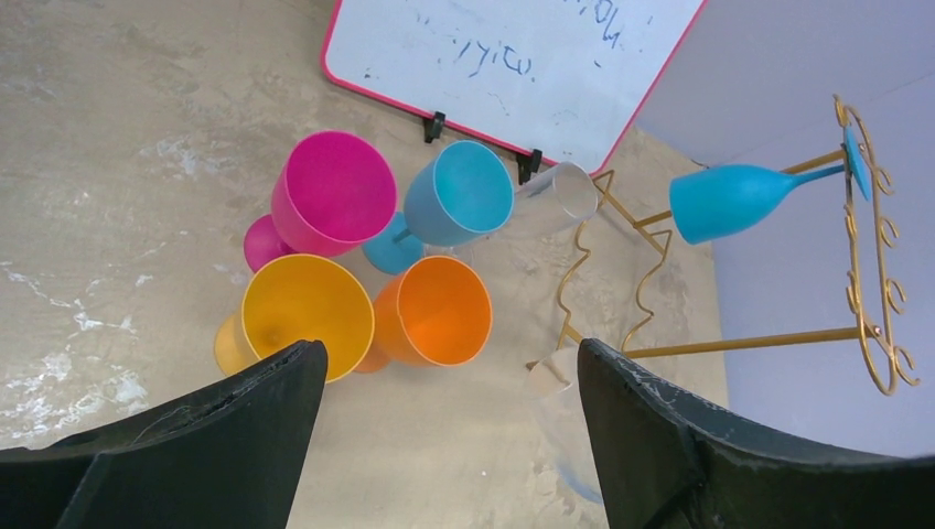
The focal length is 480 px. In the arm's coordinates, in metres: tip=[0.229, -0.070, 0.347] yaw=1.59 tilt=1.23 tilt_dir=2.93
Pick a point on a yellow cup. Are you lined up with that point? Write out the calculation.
Yellow cup: pixel (307, 302)
Going straight down, the gripper lands at: (246, 399)
Error right in the image ≈ 0.015 m
Error up in the image ≈ 0.068 m
Image right, in the arm's axes = (cos(yaw), sin(yaw)) = (cos(1.59), sin(1.59)) = (-0.019, 1.000)
Image up, in the arm's axes = (-sin(yaw), cos(yaw)) = (-1.000, -0.019)
Move = error right · image right + error up · image up = 0.015 · (-0.019, 1.000) + 0.068 · (-1.000, -0.019) = (-0.068, 0.014) m
New position = tip + move = (0.229, -0.070) + (-0.068, 0.014) = (0.161, -0.056) m
Length of the move = √((-0.068)² + 0.014²) = 0.069 m
Lined up (within 0.02 m)? 0.069 ≥ 0.02, so no
